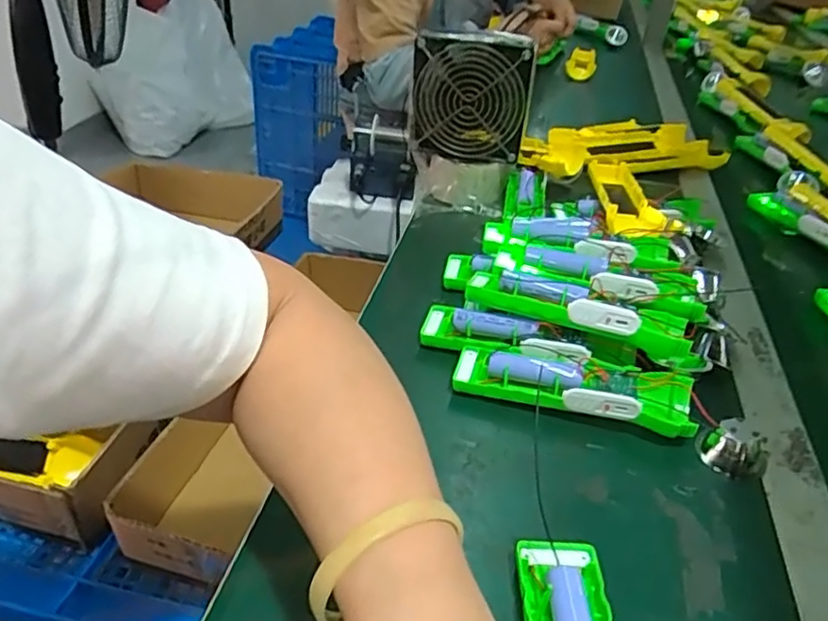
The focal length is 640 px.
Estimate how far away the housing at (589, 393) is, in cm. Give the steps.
Opposite edges: (452, 372), (699, 425)
True size: about 17.8 cm
Size in the image = sqrt((699 - 452)^2 + (425 - 372)^2) = 253 px
Depth = focal length * true size / size in the image = 640 * 17.8 / 253 = 45.0 cm
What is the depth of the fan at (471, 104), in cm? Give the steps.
Opposite edges: (471, 32), (471, 162)
True size: about 13.7 cm
Size in the image = 162 - 32 = 130 px
Depth = focal length * true size / size in the image = 640 * 13.7 / 130 = 67.4 cm
